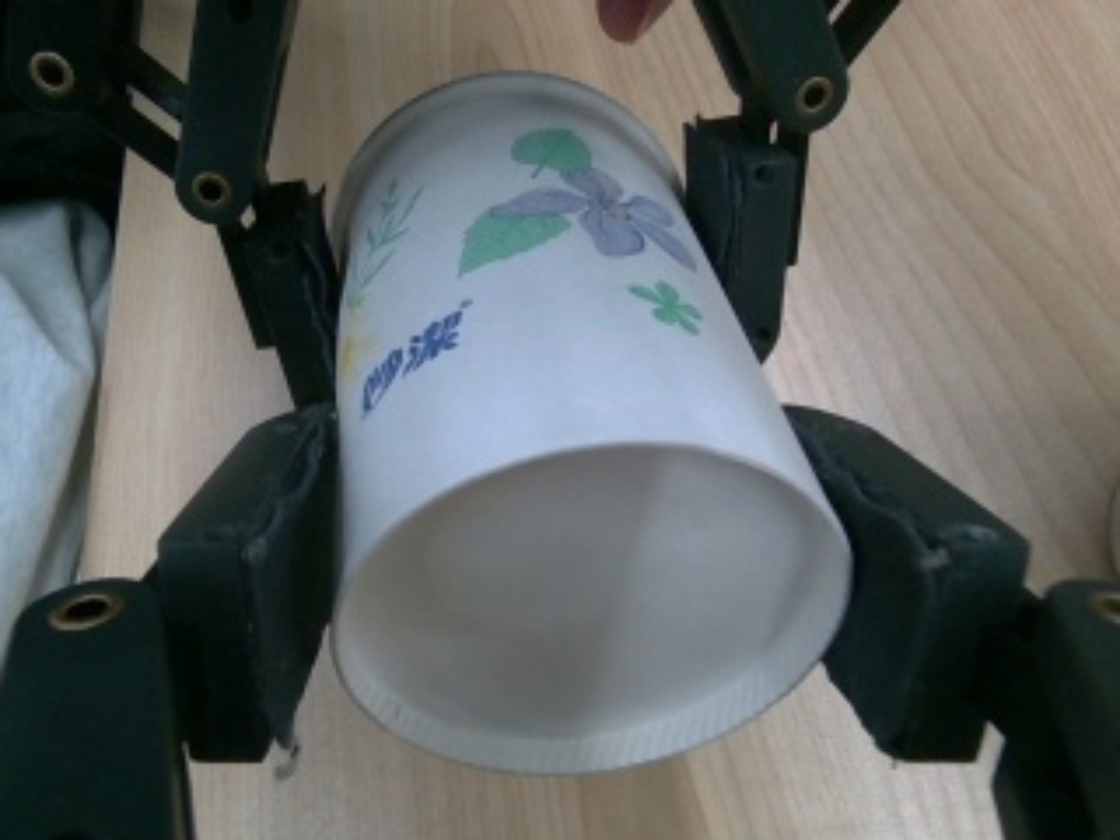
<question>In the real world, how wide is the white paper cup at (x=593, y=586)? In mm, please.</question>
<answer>44 mm</answer>
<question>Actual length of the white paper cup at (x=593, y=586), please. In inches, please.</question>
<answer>3.3 in</answer>
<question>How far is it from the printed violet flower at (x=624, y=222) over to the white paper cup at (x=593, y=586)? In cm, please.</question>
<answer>3.9 cm</answer>
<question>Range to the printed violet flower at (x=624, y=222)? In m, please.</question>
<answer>0.083 m</answer>
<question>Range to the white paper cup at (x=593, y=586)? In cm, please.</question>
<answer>7.0 cm</answer>
